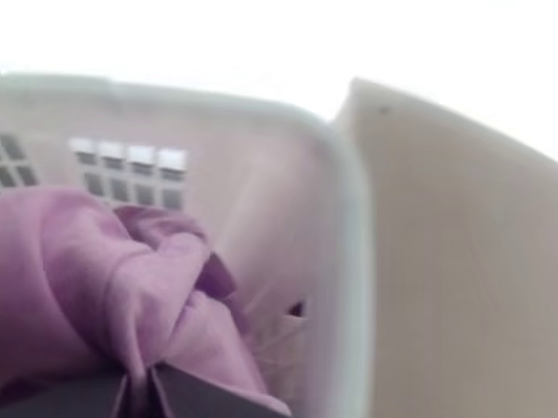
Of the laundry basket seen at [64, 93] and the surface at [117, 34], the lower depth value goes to the laundry basket seen at [64, 93].
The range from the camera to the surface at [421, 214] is 278 millimeters.
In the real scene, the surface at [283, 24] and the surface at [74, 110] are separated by 269 millimeters, point to point.
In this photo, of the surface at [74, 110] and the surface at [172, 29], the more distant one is the surface at [172, 29].
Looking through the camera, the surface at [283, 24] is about 445 millimeters away.
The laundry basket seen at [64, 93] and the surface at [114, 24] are 254 millimeters apart.
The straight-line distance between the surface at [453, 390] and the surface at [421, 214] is 107 millimeters.
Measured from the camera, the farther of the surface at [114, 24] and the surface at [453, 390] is the surface at [114, 24].
